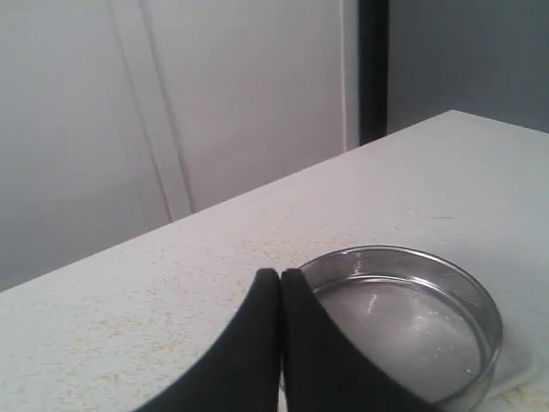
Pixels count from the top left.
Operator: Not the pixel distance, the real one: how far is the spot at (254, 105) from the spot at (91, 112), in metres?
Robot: 0.410 meters
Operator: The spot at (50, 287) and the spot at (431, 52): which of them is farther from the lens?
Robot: the spot at (431, 52)
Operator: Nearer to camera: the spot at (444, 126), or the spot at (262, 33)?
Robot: the spot at (444, 126)
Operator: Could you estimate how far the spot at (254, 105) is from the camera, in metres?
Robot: 1.149 meters
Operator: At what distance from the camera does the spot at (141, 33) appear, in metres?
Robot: 0.941 meters
